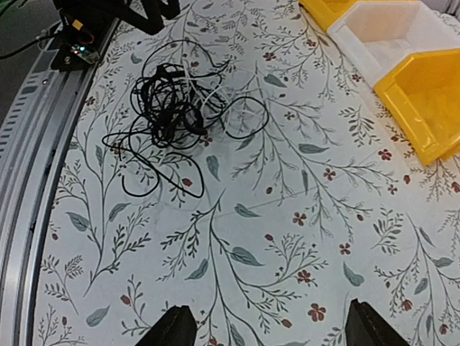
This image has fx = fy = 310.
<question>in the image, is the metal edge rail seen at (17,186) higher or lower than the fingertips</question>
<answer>The metal edge rail seen at (17,186) is higher in the image.</answer>
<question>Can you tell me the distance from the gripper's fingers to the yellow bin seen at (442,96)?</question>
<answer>44.3 cm from the fingertips.</answer>
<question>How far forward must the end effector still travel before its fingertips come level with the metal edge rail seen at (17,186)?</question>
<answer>About 18.2 cm along the axis.</answer>
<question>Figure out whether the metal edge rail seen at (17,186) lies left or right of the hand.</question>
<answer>Going by the photo, left.</answer>
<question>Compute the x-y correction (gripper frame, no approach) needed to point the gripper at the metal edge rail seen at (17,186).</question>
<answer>Go 29.3 cm to the left and 5.9 cm down.</answer>
